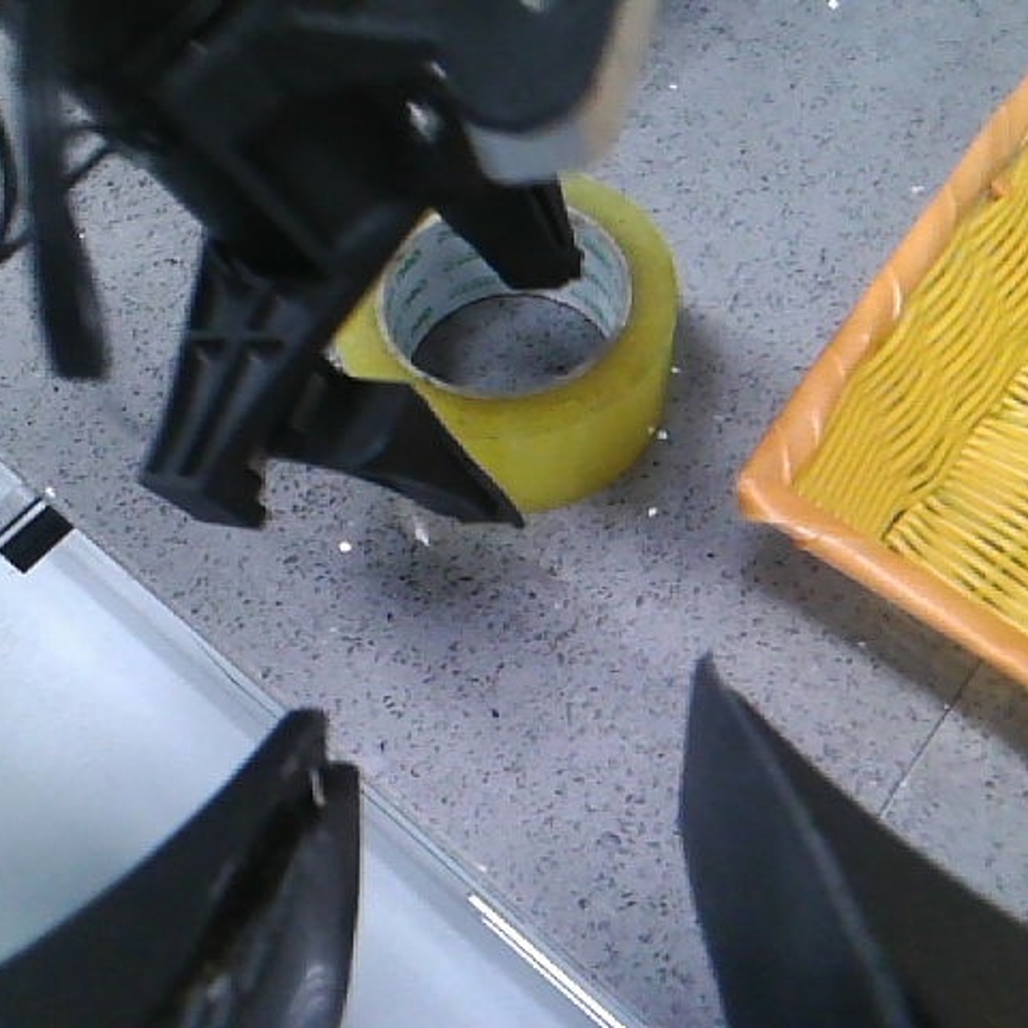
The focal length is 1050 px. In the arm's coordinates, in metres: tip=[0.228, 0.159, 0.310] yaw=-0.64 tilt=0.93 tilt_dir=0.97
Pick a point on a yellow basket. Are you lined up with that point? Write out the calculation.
Yellow basket: at (977, 450)
Where the gripper would land, going straight down: (557, 1011)
Gap right in the picture ≈ 0.141 m
Gap up in the picture ≈ 0.156 m
Picture right, in the arm's axes = (cos(yaw), sin(yaw)) = (cos(-0.64), sin(-0.64)) = (0.802, -0.597)
Picture up, in the arm's axes = (-sin(yaw), cos(yaw)) = (0.597, 0.802)
Move = gap right * picture right + gap up * picture up = 0.141 * (0.802, -0.597) + 0.156 * (0.597, 0.802) = (0.206, 0.041) m
Goal = tip + move = (0.228, 0.159) + (0.206, 0.041) = (0.434, 0.200) m
Length of the move = sqrt(0.206^2 + 0.041^2) = 0.210 m
Lined up (within 0.02 m)? 0.210 >= 0.02, so no
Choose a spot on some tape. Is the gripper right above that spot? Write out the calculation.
Tape: at (557, 444)
Where the gripper would land, going straight down: (557, 1011)
Gap right in the picture ≈ 0.008 m
Gap up in the picture ≈ 0.147 m
Picture right, in the arm's axes = (cos(yaw), sin(yaw)) = (cos(-0.64), sin(-0.64)) = (0.802, -0.597)
Picture up, in the arm's axes = (-sin(yaw), cos(yaw)) = (0.597, 0.802)
Move = gap right * picture right + gap up * picture up = 0.008 * (0.802, -0.597) + 0.147 * (0.597, 0.802) = (0.094, 0.113) m
Goal = tip + move = (0.228, 0.159) + (0.094, 0.113) = (0.322, 0.272) m
Length of the move = sqrt(0.094^2 + 0.113^2) = 0.147 m
Lined up (within 0.02 m)? 0.147 >= 0.02, so no
